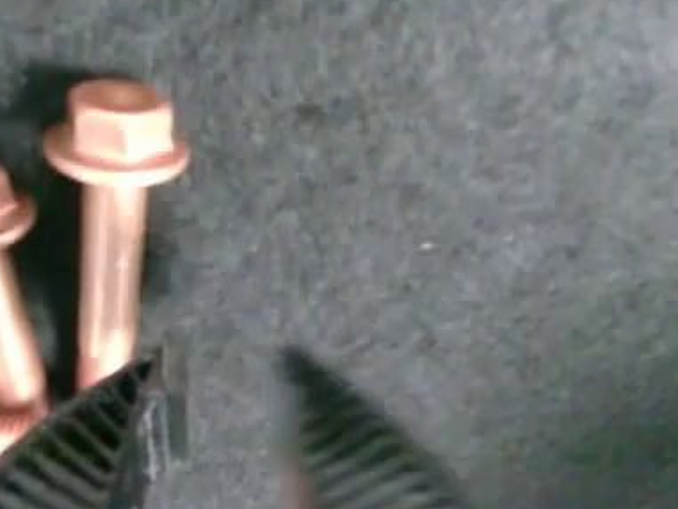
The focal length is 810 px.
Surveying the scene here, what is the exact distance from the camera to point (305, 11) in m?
0.119

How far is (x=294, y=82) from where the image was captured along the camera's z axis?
0.124 m

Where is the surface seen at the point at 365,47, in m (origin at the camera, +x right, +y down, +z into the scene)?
(0.004, -0.031, 0.122)

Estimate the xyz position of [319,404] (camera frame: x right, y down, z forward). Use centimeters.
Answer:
(-0.3, 2.1, 11.4)

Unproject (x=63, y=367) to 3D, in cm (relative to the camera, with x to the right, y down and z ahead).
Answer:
(-5.0, 2.1, 14.4)

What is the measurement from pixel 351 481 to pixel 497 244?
0.056m

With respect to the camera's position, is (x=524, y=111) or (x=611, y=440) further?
(x=611, y=440)

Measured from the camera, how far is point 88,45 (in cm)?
11.8

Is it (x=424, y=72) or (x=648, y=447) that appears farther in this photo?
(x=648, y=447)

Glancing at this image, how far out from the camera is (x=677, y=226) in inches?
5.56

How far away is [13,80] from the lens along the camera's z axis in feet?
0.392

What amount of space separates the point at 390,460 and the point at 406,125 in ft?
0.174

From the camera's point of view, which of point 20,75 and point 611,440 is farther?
point 611,440

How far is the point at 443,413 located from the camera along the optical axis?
0.155m

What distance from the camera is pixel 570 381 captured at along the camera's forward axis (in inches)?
6.08

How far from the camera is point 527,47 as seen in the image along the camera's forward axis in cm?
12.5

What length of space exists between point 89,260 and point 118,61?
3.2cm

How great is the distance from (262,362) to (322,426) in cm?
4.0

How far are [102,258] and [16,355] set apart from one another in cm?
2.4

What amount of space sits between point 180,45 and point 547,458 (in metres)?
0.104

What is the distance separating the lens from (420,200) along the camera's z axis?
13.5cm
